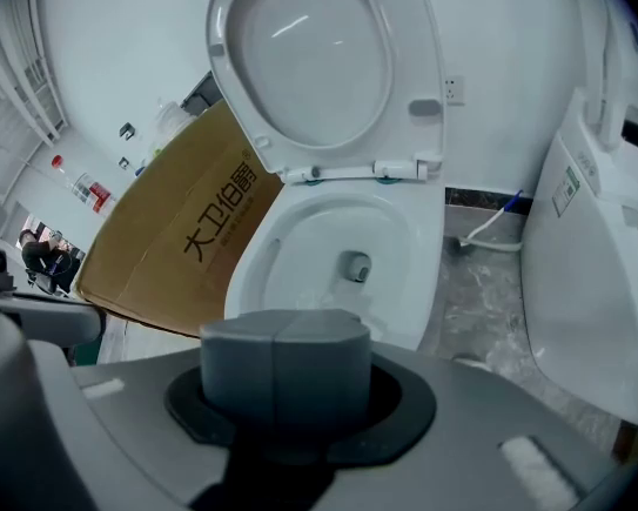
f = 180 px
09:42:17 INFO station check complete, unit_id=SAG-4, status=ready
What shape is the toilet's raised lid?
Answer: The lid is a rounded oval.
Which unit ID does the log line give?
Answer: The log line gives the unit ID as SAG-4.
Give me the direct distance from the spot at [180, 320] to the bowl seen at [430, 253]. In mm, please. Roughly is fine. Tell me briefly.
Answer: Just about 607 mm.
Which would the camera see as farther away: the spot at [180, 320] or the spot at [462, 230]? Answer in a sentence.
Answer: The spot at [462, 230] sits farther back.
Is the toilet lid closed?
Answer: No, it's raised.
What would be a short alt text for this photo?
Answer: Gripper in front of an open white toilet
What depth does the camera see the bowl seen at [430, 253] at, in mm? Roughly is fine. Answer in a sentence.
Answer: Its depth is about 219 mm.
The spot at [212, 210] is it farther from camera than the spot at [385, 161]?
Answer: Yep
